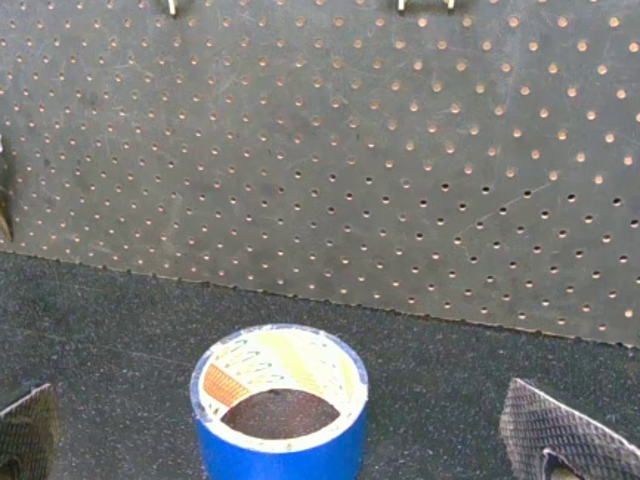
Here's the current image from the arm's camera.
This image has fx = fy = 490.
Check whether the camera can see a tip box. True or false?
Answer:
false
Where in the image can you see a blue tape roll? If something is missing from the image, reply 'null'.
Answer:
[283, 412]
